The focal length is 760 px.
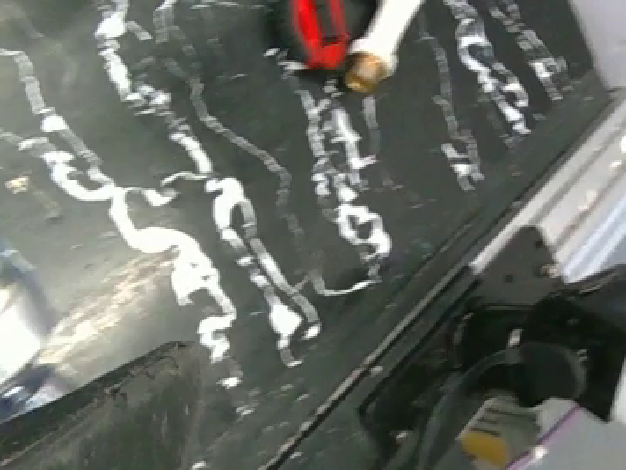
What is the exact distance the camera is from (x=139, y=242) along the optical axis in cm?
40.4

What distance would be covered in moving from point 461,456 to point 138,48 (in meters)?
0.34

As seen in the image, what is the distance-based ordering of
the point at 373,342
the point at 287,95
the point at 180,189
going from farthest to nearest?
the point at 373,342 > the point at 287,95 > the point at 180,189

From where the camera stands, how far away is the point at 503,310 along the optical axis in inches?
17.66

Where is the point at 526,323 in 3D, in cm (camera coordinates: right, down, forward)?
(12.5, 5.1, 42.9)

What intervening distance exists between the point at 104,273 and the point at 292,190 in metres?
0.12

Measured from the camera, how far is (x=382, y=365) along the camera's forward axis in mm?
492

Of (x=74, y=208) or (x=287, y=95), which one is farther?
(x=287, y=95)

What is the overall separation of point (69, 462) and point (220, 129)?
1.121 ft

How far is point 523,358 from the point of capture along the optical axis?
16.30 inches

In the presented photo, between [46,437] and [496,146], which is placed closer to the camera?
[46,437]

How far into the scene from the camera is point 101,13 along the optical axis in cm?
39.6

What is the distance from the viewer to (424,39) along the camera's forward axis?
527 millimetres

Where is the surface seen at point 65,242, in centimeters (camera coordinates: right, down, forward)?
(-11.5, 0.4, 38.3)

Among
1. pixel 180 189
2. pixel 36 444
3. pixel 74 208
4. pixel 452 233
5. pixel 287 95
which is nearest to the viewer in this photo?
pixel 36 444

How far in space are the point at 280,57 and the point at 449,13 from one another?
15.4 centimetres

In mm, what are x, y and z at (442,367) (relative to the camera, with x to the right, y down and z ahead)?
(86, 87, 493)

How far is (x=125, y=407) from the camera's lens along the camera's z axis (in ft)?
0.39

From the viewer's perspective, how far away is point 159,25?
0.41 metres

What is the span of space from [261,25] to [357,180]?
0.11 m

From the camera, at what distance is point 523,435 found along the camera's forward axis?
0.47m

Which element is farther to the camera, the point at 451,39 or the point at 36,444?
the point at 451,39

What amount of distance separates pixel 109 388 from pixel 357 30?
38.7 cm
